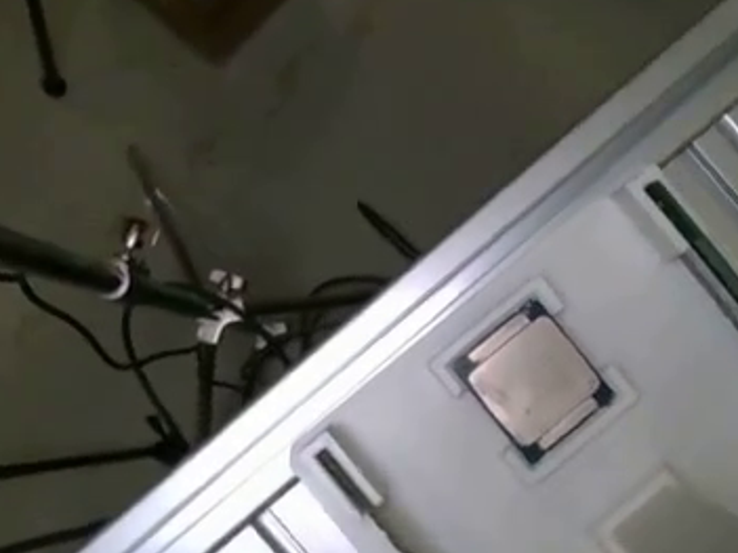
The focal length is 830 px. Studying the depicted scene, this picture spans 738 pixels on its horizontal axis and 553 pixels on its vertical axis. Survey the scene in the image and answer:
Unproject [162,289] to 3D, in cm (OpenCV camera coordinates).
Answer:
(-15.4, 1.0, 63.4)

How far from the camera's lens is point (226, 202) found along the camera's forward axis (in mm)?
1247

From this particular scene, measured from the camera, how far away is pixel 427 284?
353 mm

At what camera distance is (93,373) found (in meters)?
1.22

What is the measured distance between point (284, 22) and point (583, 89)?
458mm

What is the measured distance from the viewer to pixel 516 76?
124.0 centimetres

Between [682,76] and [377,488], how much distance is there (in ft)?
0.72

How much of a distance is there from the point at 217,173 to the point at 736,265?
1.02m

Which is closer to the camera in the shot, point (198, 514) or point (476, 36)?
point (198, 514)

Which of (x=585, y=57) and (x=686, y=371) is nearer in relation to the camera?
(x=686, y=371)

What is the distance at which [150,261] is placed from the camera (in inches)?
22.42

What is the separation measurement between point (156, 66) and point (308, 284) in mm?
409

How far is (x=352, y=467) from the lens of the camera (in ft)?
1.03

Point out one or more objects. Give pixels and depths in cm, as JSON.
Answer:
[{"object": "white parts holder", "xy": [678, 402], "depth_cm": 33.2}, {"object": "CPU", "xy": [537, 385], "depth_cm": 32.4}]

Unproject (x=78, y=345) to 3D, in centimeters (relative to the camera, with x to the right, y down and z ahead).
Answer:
(-42.0, 10.3, 122.5)

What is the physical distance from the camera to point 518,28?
1.26 m

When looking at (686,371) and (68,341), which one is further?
(68,341)

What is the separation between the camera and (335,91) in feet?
4.14
